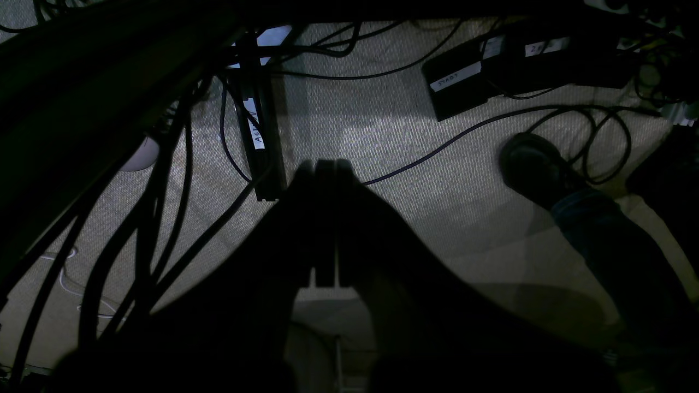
Query: Along the viewing direction, how far away is the point at [576, 107]?
Result: 44.1cm
